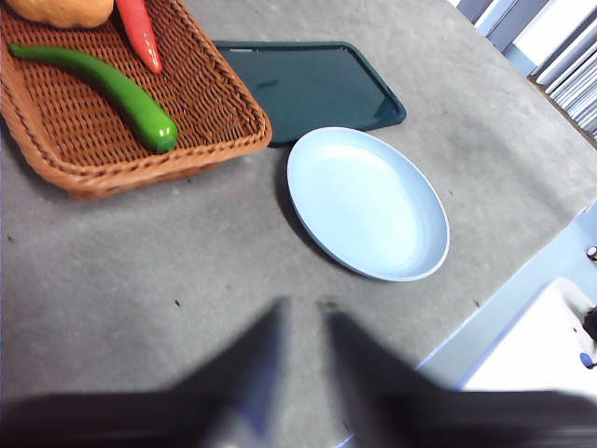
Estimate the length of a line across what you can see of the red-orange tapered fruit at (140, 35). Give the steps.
Actual size ≈ 2.4 cm
Opposite edges: (129, 39), (153, 31)
Size in the image = √((153 - 129)² + (39 - 31)²) = 25 px
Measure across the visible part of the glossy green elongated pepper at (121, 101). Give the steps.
Actual size ≈ 14.3 cm
Opposite edges: (42, 46), (176, 139)
Size in the image = √((176 - 42)² + (139 - 46)²) = 163 px
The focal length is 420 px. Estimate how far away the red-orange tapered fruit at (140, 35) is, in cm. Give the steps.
Distance from the camera = focal length · actual size / size in the image = 420 · 2.4 / 25 = 40.3 cm
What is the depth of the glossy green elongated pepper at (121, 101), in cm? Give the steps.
Distance from the camera = focal length · actual size / size in the image = 420 · 14.3 / 163 = 36.8 cm
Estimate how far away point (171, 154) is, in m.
0.313
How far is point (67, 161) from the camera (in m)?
0.335
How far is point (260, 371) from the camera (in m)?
0.087
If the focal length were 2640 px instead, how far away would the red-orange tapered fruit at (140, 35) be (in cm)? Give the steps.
Distance from the camera = focal length · actual size / size in the image = 2640 · 2.4 / 25 = 253.4 cm
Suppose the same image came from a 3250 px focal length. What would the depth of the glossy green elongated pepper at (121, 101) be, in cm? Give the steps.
Distance from the camera = focal length · actual size / size in the image = 3250 · 14.3 / 163 = 285.1 cm
